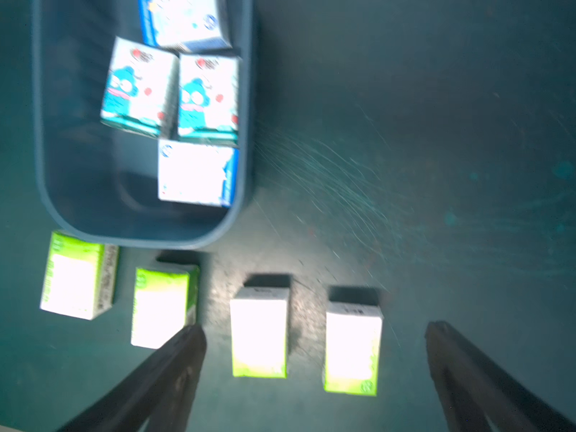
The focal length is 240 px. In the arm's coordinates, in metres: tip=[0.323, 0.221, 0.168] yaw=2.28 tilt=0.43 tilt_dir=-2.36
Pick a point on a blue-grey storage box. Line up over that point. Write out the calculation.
Blue-grey storage box: at (43, 149)
Spot straight below the gripper: (319, 258)
Offset right in the picture ≈ -0.220 m
Offset up in the picture ≈ 0.092 m
Picture right, in the arm's axes = (cos(yaw), sin(yaw)) = (cos(2.28), sin(2.28)) = (-0.651, 0.759)
Picture up, in the arm's axes = (-sin(yaw), cos(yaw)) = (-0.759, -0.651)
Move = offset right × picture right + offset up × picture up = -0.220 × (-0.651, 0.759) + 0.092 × (-0.759, -0.651) = (0.073, -0.227) m
New position = tip + move = (0.323, 0.221) + (0.073, -0.227) = (0.396, -0.006) m
Distance to move = √(0.073² + (-0.227)²) = 0.238 m
Lined up before moving (within 0.02 m)? 0.238 ≥ 0.02, so no
